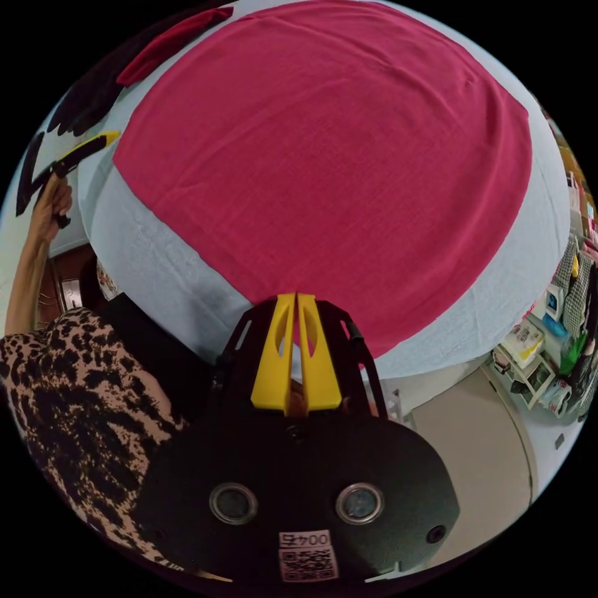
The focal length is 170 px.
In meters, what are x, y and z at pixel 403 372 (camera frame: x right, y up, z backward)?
(0.192, -0.123, -0.262)

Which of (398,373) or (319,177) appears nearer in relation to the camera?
(319,177)

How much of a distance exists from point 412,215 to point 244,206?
19.3 cm

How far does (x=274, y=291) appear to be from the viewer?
223mm

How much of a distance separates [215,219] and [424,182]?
0.831 feet

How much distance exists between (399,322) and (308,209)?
7.36 inches

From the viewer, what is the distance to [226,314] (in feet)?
0.843

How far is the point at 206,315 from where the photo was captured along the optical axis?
265 mm

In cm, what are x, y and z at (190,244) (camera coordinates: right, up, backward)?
(-14.9, 8.4, -20.9)

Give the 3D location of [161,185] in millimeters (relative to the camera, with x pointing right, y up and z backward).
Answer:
(-195, 172, -169)

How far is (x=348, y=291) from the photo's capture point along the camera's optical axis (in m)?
0.208

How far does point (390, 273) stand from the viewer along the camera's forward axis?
0.618 feet

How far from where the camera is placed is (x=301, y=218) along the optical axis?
178 mm

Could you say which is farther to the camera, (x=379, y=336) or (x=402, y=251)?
(x=379, y=336)

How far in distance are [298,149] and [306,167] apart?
0.025 meters

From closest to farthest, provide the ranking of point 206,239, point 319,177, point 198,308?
1. point 319,177
2. point 206,239
3. point 198,308

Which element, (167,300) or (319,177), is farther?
(167,300)

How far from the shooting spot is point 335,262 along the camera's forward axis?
194 millimetres

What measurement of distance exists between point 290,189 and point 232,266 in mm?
119

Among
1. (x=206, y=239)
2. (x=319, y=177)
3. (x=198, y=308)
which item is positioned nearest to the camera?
(x=319, y=177)

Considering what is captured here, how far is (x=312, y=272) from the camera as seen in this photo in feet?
0.670

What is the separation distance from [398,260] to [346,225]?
0.074 m

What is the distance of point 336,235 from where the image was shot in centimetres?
18.0
